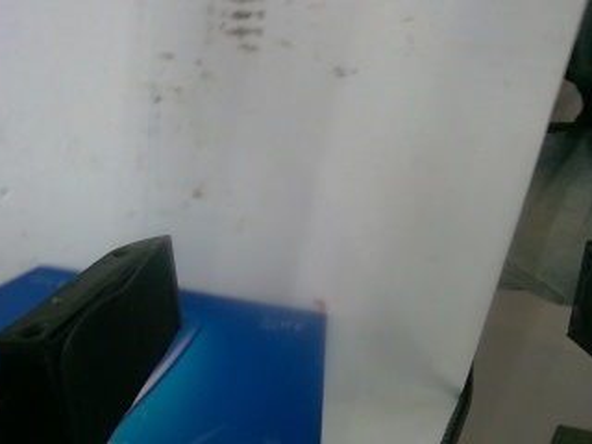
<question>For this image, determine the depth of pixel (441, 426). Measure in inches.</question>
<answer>It's about 14.6 inches away.</answer>
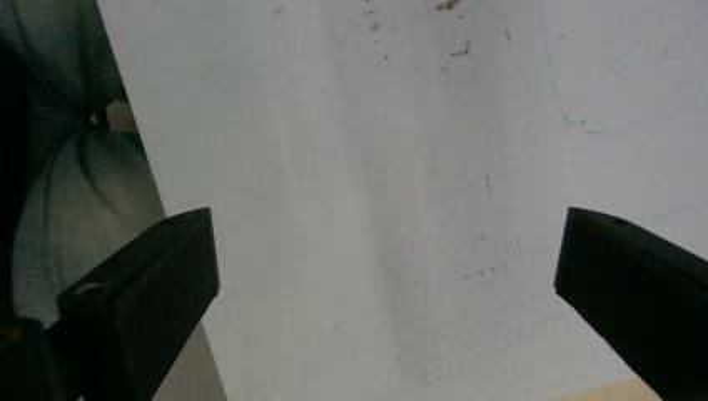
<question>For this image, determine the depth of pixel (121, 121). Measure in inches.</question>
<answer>It's about 27.4 inches away.</answer>
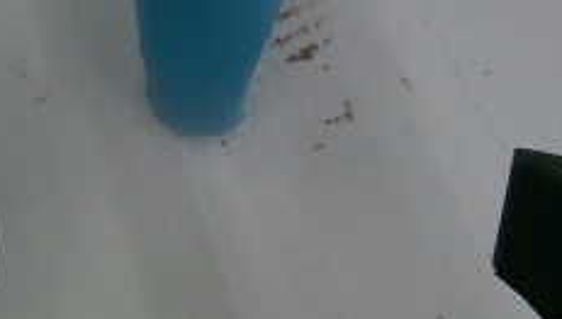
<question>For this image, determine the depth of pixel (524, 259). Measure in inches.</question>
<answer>It's about 3.9 inches away.</answer>
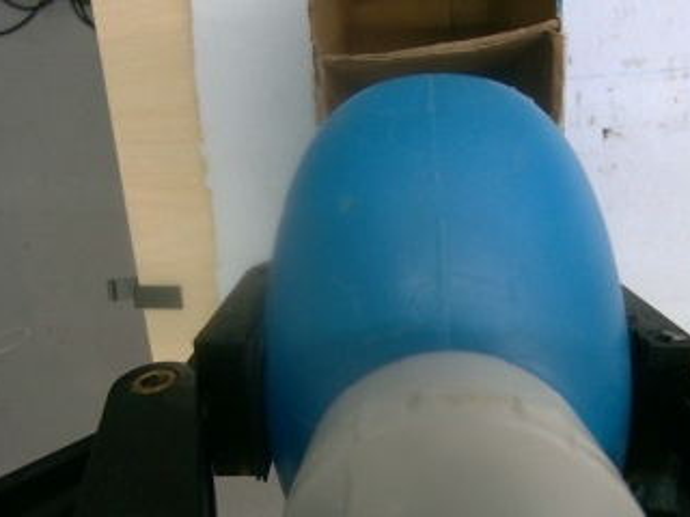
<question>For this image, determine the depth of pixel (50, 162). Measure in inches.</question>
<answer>It's about 43.8 inches away.</answer>
